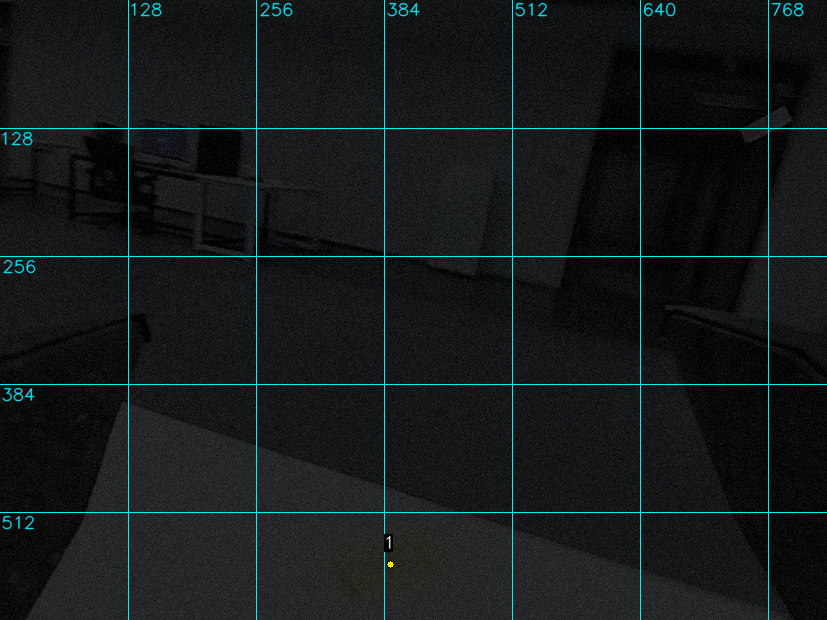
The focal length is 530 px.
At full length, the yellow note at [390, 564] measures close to 9.2 centimetres.
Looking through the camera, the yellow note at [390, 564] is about 41.8 centimetres away.
